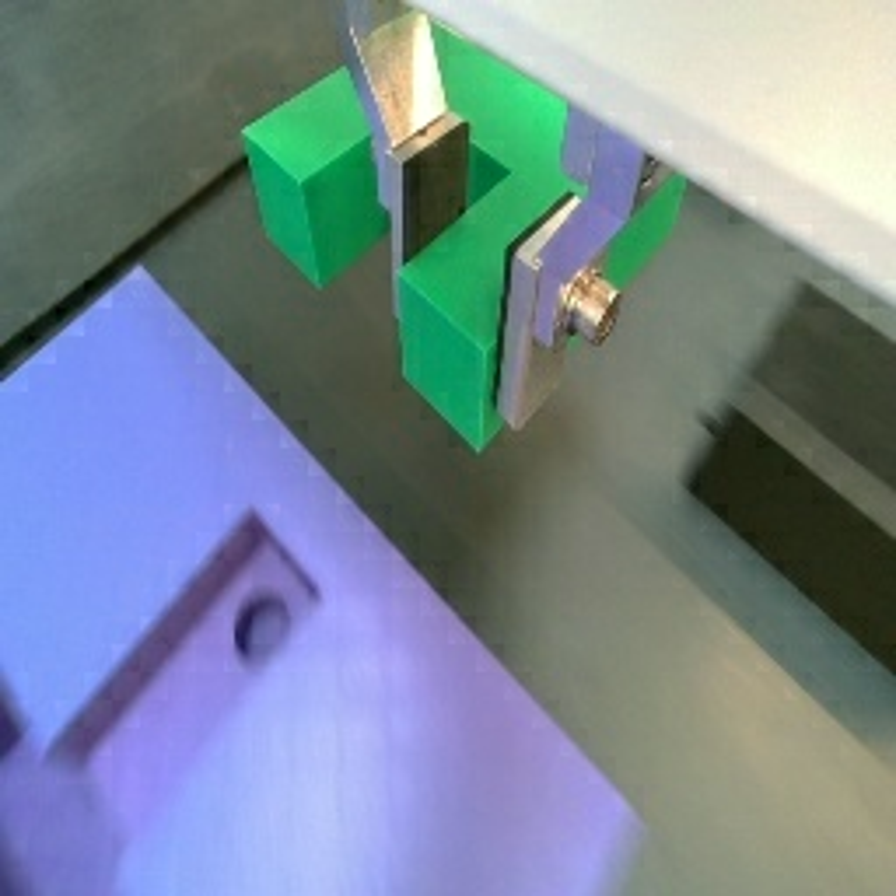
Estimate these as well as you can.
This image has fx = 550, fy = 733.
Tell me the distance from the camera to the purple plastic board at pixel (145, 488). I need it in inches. 7.2
